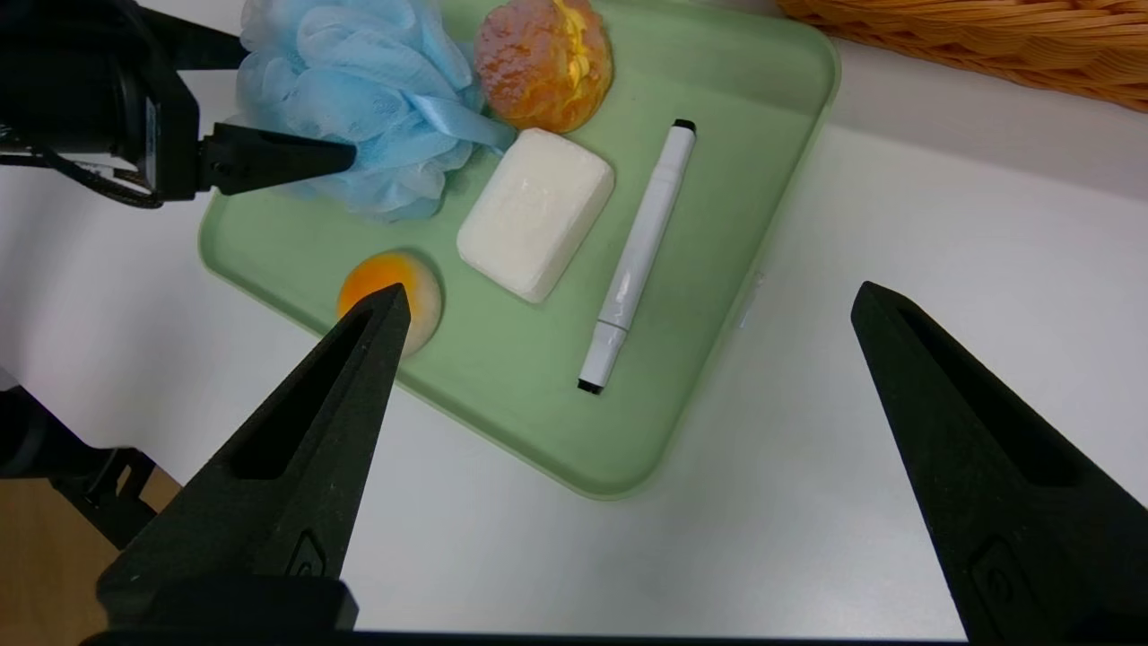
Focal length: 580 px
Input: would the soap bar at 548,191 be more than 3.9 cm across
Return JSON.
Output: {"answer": true}
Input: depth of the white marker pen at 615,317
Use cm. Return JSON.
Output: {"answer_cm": 30.0}
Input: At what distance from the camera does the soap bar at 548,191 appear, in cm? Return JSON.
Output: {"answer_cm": 31.4}
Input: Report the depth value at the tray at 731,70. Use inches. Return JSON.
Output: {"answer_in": 12.6}
